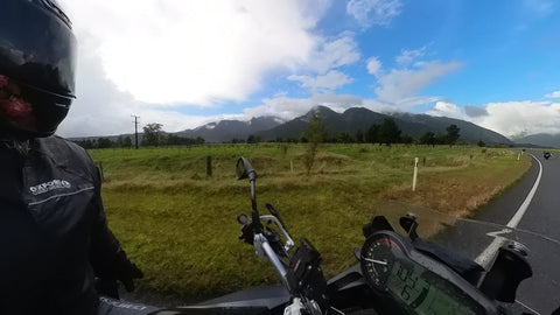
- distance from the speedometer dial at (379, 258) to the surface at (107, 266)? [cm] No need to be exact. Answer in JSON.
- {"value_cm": 45}
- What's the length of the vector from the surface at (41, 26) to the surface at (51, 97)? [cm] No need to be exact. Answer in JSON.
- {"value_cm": 9}
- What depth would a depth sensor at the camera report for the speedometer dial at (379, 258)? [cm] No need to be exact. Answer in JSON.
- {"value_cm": 50}
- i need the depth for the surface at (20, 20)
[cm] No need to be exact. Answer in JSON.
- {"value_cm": 44}
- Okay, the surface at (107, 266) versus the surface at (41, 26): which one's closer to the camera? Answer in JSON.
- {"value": "surface at (41, 26)"}
